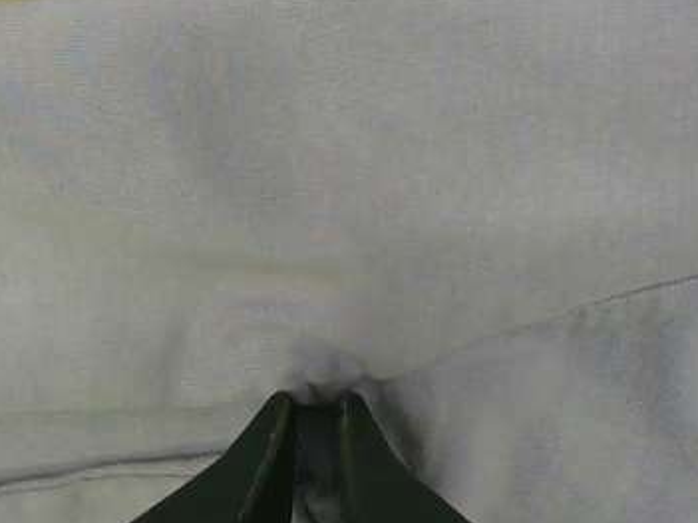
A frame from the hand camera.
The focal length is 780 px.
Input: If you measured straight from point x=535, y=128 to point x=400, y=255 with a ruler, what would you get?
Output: about 3 cm
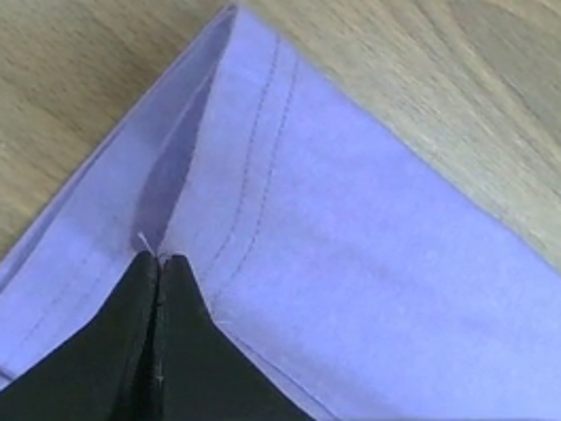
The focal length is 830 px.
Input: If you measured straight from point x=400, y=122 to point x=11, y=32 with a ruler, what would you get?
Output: about 11 cm
